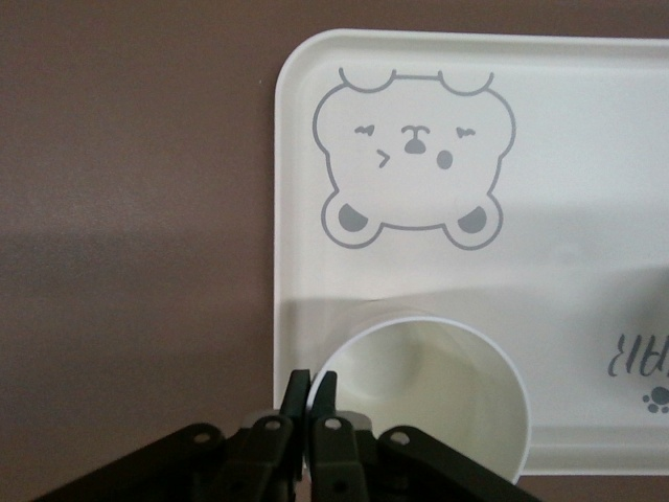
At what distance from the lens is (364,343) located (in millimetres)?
212

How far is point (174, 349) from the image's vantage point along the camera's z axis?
0.21m

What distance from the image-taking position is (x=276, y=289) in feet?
0.66

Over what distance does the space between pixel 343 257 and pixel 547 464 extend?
15.6cm

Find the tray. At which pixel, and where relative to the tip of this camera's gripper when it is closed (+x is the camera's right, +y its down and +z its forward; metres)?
(585, 272), offset (0.142, -0.053, 0.050)

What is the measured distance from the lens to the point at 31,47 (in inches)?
7.87

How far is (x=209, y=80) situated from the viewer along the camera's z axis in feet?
0.67

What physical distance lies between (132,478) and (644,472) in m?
0.25

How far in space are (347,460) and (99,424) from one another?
18.1 centimetres

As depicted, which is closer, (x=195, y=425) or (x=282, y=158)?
(x=195, y=425)

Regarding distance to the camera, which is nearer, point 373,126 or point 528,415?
point 528,415

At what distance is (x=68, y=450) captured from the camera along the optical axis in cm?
21.6

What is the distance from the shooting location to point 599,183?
0.21 meters

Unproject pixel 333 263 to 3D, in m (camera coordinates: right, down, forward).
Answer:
(-0.002, 0.004, 0.209)

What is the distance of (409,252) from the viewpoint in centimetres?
21.0

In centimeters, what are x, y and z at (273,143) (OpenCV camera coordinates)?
(-3.3, -5.7, 20.7)

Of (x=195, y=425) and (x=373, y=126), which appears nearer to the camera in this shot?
(x=195, y=425)

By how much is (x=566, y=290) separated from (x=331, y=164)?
0.460 ft
